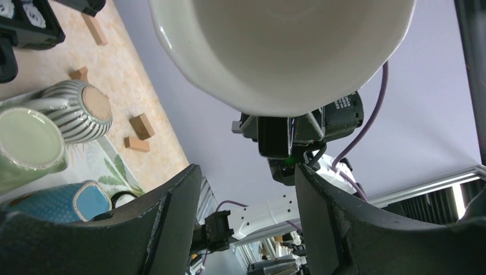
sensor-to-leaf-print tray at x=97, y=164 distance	45.6 centimeters.
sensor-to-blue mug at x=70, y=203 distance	26.8 centimeters.
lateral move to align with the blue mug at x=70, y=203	19.4 centimeters left.
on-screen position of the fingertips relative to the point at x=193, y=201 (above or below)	Above.
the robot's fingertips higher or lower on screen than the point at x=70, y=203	Higher.
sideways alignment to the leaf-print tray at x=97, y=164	27.8 centimeters left.
